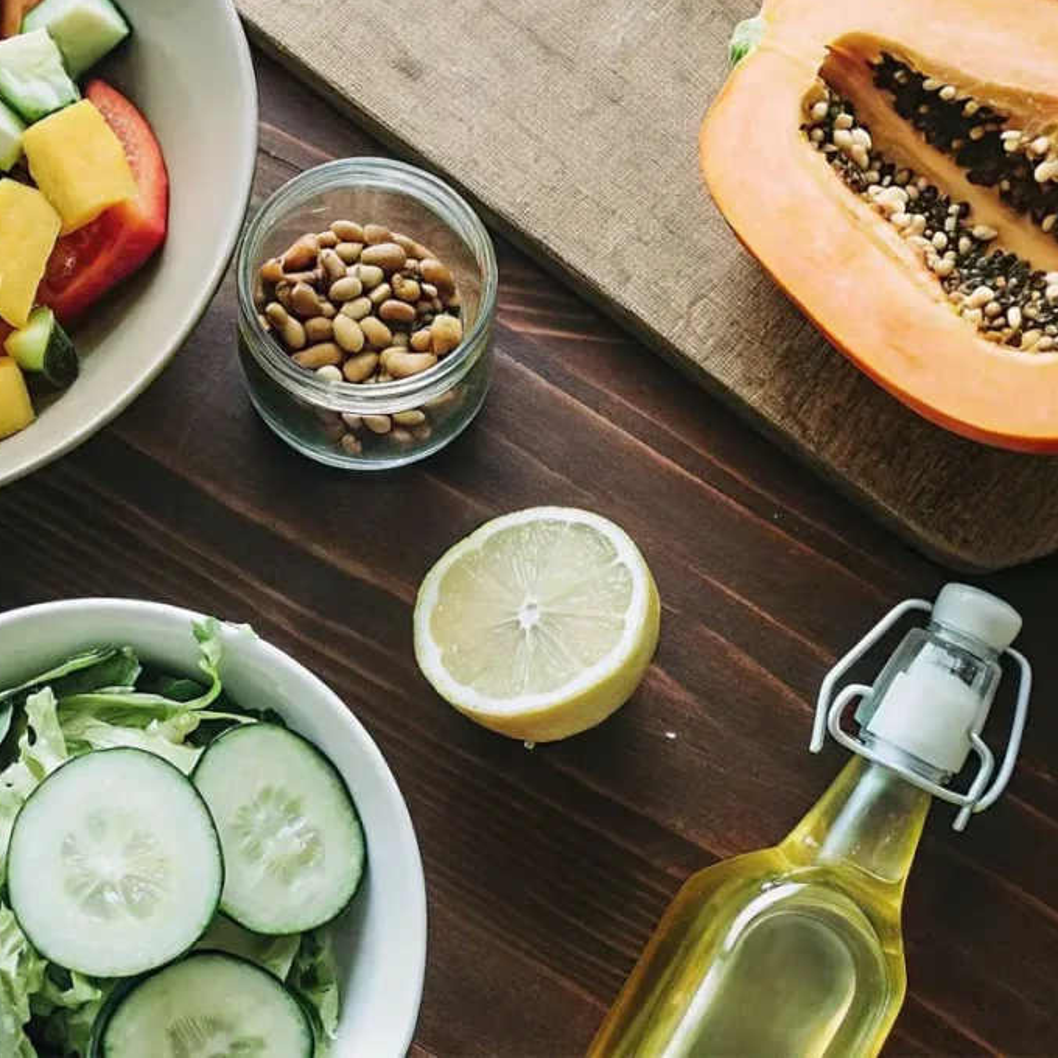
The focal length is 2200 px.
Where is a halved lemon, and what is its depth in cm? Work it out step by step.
Pixel: (537, 623)
Edge pixels: (422, 668), (651, 579)
Apparent span = sqrt((651 - 422)^2 + (668 - 579)^2) = 246 px
True span: about 6.3 cm
Depth = focal length * true span / apparent span = 2200 * 6.3 / 246 = 56.3 cm
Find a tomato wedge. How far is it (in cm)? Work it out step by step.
Pixel: (115, 223)
Edge pixels: (69, 322), (145, 119)
Apparent span = sqrt((145 - 69)^2 + (322 - 119)^2) = 217 px
True span: about 5.5 cm
Depth = focal length * true span / apparent span = 2200 * 5.5 / 217 = 55.8 cm
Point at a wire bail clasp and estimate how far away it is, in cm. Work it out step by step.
Pixel: (906, 760)
Edge pixels: (826, 676), (1015, 761)
Apparent span = sqrt((1015 - 826)^2 + (761 - 676)^2) = 207 px
True span: about 5.2 cm
Depth = focal length * true span / apparent span = 2200 * 5.2 / 207 = 55.3 cm
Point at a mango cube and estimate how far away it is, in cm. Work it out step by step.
Pixel: (14, 246)
Edge pixels: (13, 324), (14, 181)
Apparent span = sqrt((14 - 13)^2 + (324 - 181)^2) = 143 px
True span: about 3.5 cm
Depth = focal length * true span / apparent span = 2200 * 3.5 / 143 = 53.8 cm
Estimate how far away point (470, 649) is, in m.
0.568
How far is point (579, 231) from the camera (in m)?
0.602
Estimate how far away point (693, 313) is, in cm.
59.9
